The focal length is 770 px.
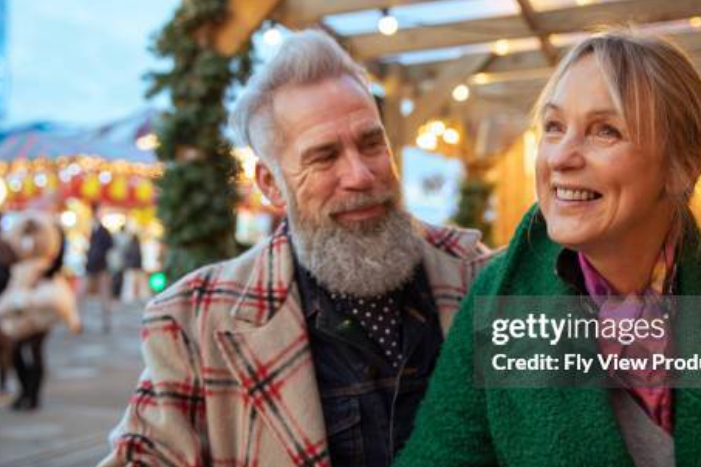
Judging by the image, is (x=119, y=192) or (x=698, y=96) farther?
(x=119, y=192)

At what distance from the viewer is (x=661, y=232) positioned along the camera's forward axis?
1307 mm

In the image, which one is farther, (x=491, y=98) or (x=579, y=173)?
(x=491, y=98)

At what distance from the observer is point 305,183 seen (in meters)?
1.86

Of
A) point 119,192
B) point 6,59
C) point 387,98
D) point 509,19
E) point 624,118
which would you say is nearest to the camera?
point 624,118

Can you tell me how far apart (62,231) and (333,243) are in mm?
6287

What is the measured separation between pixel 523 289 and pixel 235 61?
155 inches

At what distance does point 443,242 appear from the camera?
2.05 m

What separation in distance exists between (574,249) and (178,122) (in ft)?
12.8

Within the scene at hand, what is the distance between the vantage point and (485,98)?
1079 cm

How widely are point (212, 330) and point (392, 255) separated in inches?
17.9

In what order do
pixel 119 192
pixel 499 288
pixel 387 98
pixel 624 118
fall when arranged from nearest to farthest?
1. pixel 624 118
2. pixel 499 288
3. pixel 387 98
4. pixel 119 192

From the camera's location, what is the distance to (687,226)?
1.32 m

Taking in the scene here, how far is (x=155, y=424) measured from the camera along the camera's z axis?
168 centimetres

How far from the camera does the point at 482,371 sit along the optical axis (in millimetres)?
1439

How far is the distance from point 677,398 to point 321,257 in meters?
0.89

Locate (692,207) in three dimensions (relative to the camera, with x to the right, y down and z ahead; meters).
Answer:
(0.61, -0.05, 1.34)

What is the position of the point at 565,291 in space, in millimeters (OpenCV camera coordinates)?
(399, 108, 1405)

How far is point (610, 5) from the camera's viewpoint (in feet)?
24.0

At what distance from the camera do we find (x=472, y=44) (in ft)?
27.0

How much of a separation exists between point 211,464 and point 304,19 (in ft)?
19.7

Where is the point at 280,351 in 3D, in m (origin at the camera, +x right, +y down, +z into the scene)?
(-0.16, 0.26, 1.73)
